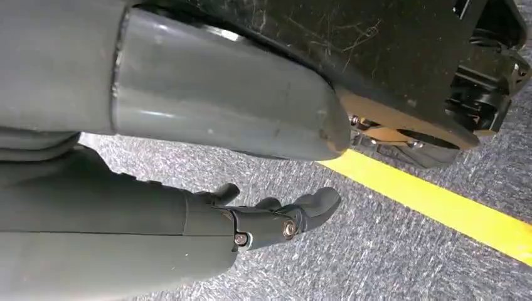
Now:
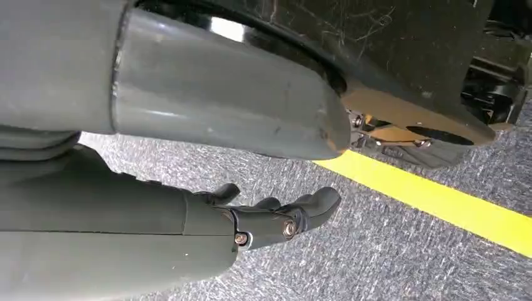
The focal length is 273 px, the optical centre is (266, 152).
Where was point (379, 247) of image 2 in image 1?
[370, 243]
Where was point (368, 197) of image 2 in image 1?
[362, 194]
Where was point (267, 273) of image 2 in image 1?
[260, 265]
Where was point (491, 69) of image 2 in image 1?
[477, 79]
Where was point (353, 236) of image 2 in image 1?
[346, 231]
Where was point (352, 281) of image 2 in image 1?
[343, 276]
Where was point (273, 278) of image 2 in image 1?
[266, 270]
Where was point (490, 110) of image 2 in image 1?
[477, 116]
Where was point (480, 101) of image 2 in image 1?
[467, 108]
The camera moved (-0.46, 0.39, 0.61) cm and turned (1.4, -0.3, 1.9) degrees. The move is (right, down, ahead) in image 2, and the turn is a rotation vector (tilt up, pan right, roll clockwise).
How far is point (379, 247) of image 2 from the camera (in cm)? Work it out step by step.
Same point in image 1: (370, 243)
Lens distortion: small
Corrected for the turn = (370, 243) rotated by (-1.4, 0.3, -1.9) degrees = (376, 247)
Disparity in x = 376 - 379 = -3 px, too small to triangulate
Estimated depth: about 60.4 cm
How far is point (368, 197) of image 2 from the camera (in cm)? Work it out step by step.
Same point in image 1: (362, 194)
Lens distortion: small
Corrected for the turn = (362, 194) rotated by (-1.4, 0.3, -1.9) degrees = (365, 198)
Disparity in x = 365 - 368 = -3 px, too small to triangulate
Estimated depth: about 63.6 cm
